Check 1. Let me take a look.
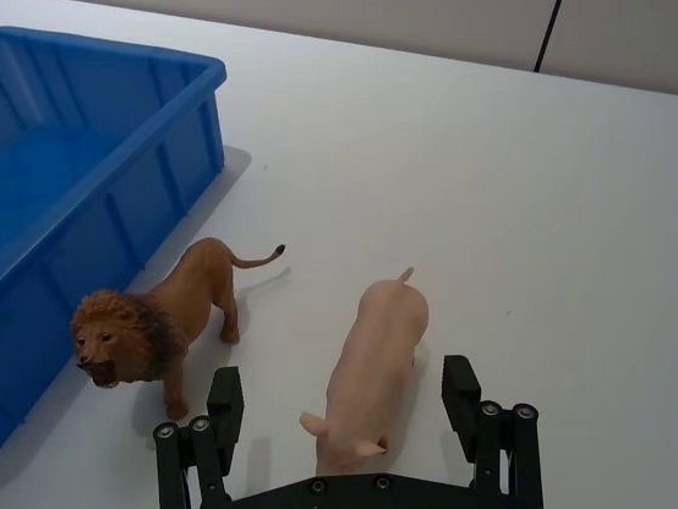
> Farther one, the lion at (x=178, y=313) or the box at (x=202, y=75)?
the box
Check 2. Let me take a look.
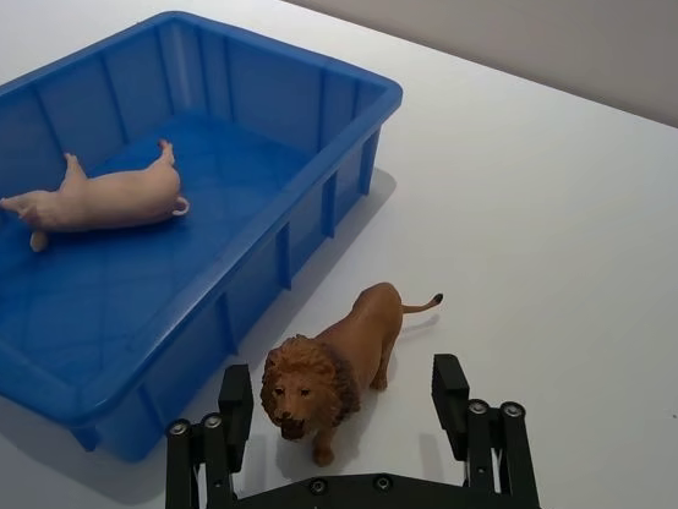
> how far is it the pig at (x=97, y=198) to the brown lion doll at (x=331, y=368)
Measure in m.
about 0.174 m
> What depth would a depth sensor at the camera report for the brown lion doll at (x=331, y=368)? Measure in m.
about 0.159 m
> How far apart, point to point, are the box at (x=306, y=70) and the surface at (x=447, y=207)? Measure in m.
about 0.125 m
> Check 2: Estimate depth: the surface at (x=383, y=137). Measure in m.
about 0.369 m
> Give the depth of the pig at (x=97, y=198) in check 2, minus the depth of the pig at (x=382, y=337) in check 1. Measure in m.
0.065 m
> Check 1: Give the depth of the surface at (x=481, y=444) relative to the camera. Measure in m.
about 0.141 m
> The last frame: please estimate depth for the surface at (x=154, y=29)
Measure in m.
about 0.311 m
